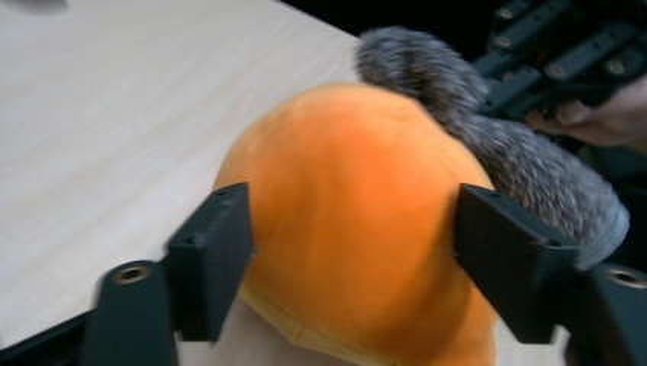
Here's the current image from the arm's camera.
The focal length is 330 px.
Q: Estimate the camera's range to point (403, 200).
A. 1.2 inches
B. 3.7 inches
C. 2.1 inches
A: B. 3.7 inches
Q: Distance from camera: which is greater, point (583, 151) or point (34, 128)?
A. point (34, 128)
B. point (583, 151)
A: B. point (583, 151)
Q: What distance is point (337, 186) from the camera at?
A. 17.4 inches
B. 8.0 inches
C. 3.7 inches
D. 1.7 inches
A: C. 3.7 inches
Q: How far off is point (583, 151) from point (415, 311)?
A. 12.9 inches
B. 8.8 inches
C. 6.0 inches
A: A. 12.9 inches
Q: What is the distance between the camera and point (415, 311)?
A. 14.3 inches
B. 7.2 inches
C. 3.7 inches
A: C. 3.7 inches
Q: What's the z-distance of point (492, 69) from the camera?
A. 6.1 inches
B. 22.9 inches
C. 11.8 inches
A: A. 6.1 inches
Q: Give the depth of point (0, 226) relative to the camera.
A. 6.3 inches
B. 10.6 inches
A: A. 6.3 inches
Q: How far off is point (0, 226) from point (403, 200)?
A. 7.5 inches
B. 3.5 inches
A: A. 7.5 inches
